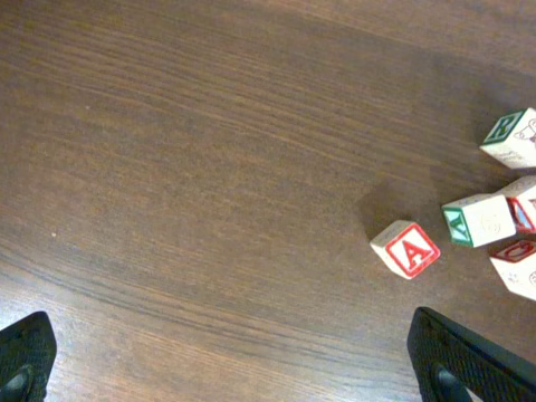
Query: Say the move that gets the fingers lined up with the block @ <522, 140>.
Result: right 20.0 centimetres, up 0.1 centimetres
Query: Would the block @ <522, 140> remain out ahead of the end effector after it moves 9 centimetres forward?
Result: yes
